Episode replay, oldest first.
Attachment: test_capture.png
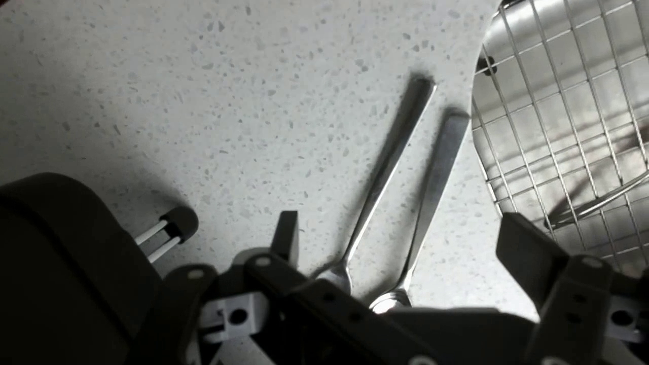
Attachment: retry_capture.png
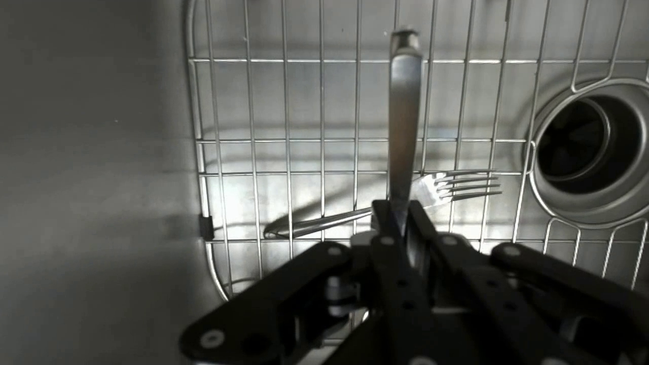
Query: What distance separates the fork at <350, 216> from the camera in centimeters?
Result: approximately 31.1 centimetres
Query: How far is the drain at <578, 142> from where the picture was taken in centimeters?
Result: approximately 31.5 centimetres
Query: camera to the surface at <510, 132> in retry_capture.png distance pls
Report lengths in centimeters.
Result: approximately 30.3 centimetres
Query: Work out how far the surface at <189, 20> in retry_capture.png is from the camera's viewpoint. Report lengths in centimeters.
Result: approximately 27.1 centimetres
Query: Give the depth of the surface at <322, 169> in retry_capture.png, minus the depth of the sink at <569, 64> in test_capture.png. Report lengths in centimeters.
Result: -7.3 centimetres
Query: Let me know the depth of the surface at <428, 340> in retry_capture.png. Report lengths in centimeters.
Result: approximately 7.5 centimetres
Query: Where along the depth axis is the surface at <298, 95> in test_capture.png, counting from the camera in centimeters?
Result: approximately 20.1 centimetres
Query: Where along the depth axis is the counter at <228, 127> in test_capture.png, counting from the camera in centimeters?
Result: approximately 21.2 centimetres
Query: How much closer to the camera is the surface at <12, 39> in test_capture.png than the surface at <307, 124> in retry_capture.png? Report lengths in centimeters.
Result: 8.3 centimetres
